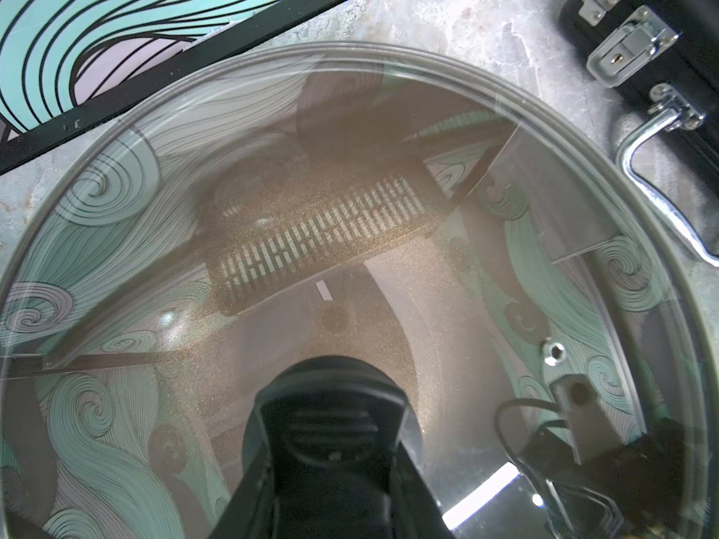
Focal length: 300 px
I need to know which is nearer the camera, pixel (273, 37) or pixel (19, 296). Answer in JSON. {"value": "pixel (19, 296)"}
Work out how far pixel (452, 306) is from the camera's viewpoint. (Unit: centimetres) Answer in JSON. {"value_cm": 23.6}
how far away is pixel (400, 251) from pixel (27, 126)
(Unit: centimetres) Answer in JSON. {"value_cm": 32.6}
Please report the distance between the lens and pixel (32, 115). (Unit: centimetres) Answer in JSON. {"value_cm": 22.6}
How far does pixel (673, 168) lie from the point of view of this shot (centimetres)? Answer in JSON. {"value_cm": 24.9}
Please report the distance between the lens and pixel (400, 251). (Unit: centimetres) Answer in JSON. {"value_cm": 23.7}
